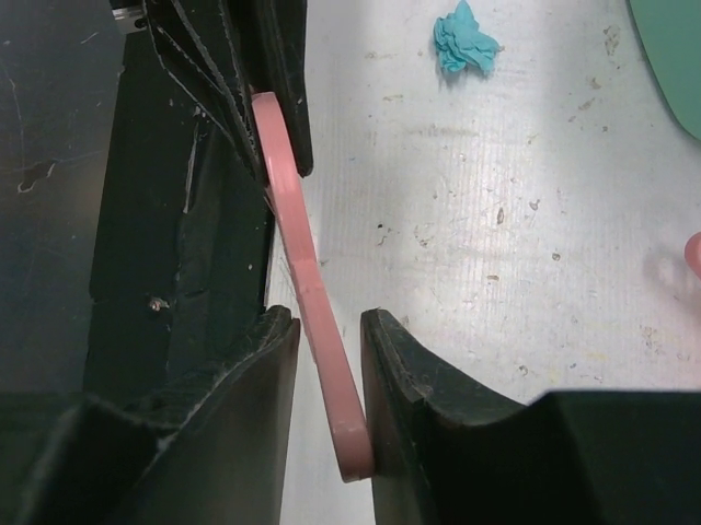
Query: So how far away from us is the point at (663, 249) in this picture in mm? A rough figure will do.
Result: 312
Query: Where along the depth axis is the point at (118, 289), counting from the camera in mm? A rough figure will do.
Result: 346
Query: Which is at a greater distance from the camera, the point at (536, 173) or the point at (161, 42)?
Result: point at (536, 173)
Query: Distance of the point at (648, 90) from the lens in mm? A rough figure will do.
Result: 326
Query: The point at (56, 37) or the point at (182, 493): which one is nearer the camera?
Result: point at (182, 493)
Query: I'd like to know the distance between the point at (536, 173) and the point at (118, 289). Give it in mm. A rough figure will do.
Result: 309
